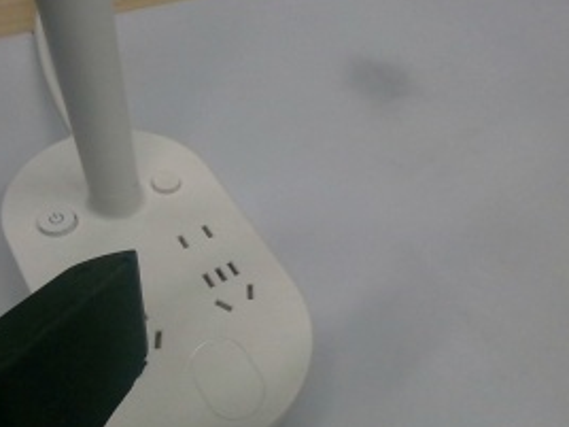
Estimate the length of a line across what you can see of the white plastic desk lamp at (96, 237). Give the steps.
Physical size ≈ 9.7 cm
Edge pixels: (24, 276), (213, 176)
Size in the image = √((213 - 24)² + (276 - 176)²) = 214 px
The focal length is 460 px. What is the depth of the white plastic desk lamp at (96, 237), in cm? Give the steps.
Depth = focal length × physical size / size in the image = 460 × 9.7 / 214 = 20.9 cm
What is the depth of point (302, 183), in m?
0.297
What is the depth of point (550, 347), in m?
0.263
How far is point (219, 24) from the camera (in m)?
0.377
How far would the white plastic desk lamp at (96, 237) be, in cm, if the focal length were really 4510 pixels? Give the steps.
Depth = focal length × physical size / size in the image = 4510 × 9.7 / 214 = 204.4 cm
